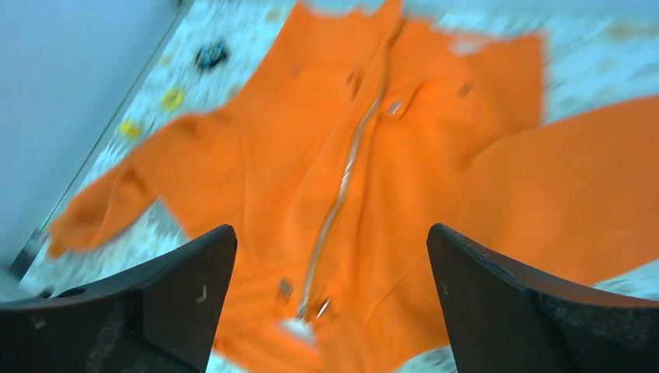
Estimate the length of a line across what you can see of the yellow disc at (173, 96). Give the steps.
Actual span ≈ 5.3 cm
Edge pixels: (167, 110), (178, 88)
Span in the image = √((178 − 167)² + (110 − 88)²) = 25 px
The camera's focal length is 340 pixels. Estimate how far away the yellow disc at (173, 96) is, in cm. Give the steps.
Distance = focal length × actual span ÷ span in the image = 340 × 5.3 ÷ 25 = 72.1 cm
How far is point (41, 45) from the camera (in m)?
0.630
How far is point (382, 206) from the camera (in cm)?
47.0
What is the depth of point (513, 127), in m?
0.461
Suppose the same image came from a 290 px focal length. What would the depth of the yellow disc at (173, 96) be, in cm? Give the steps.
Distance = focal length × actual span ÷ span in the image = 290 × 5.3 ÷ 25 = 61.5 cm
